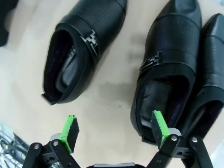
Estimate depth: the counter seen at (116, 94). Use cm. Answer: 26.6 cm, roughly.
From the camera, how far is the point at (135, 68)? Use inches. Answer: The depth is 9.8 in.
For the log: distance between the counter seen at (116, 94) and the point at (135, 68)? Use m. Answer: 0.066 m or so.
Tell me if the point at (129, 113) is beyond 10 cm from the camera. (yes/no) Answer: yes
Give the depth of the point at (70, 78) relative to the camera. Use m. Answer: Roughly 0.236 m.
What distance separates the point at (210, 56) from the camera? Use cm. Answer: 16.3 cm, roughly.
